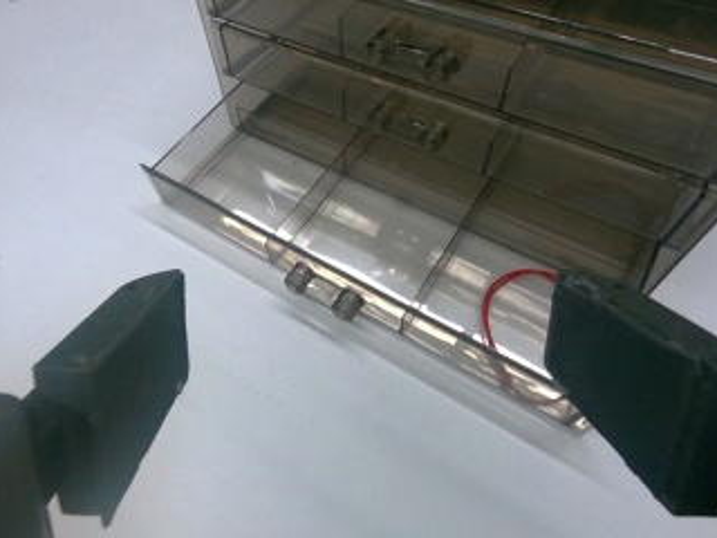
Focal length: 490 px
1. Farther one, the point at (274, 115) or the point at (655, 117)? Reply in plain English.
The point at (274, 115) is the more distant one.
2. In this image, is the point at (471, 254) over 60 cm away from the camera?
no
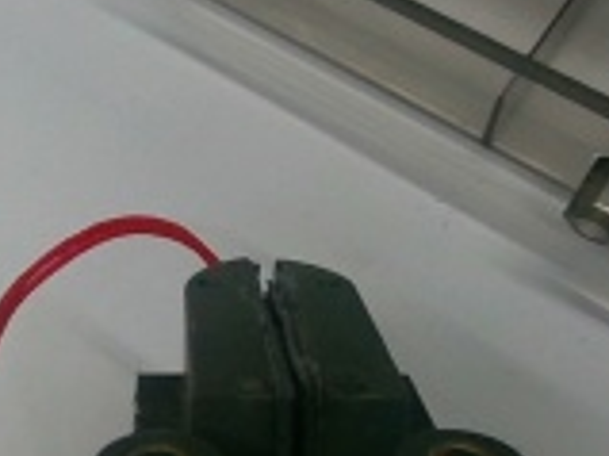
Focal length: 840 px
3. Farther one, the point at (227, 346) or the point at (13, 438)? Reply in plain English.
The point at (13, 438) is the more distant one.
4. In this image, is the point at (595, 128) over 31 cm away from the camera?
no
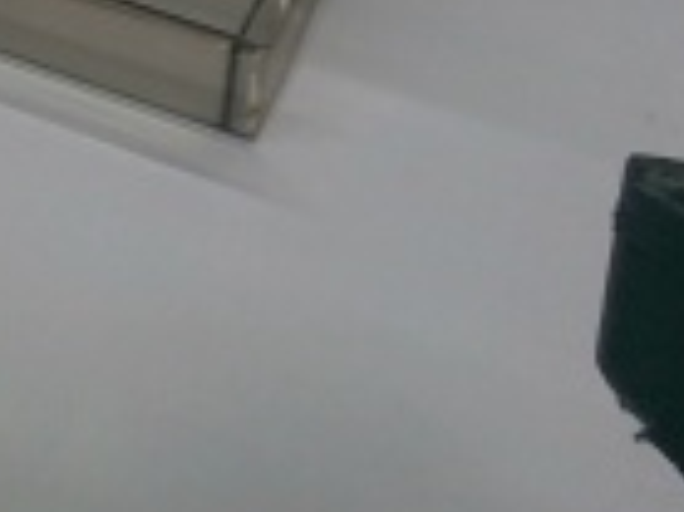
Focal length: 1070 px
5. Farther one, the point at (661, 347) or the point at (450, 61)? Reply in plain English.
The point at (450, 61) is the more distant one.
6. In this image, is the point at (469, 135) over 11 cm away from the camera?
yes
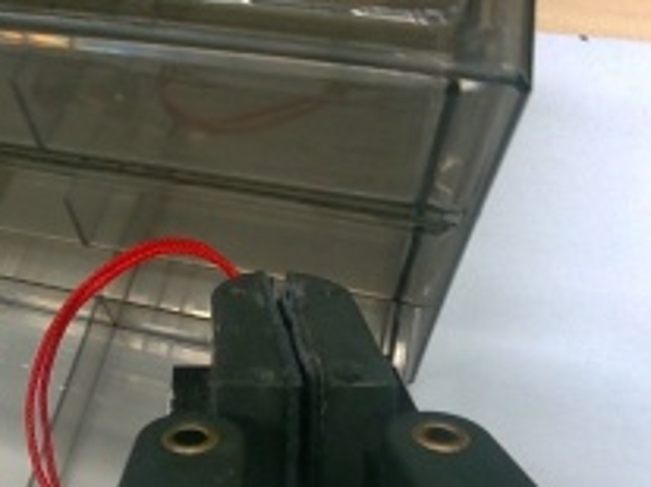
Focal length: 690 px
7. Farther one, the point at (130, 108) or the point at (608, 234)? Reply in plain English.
The point at (608, 234) is the more distant one.
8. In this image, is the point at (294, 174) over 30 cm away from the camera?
no
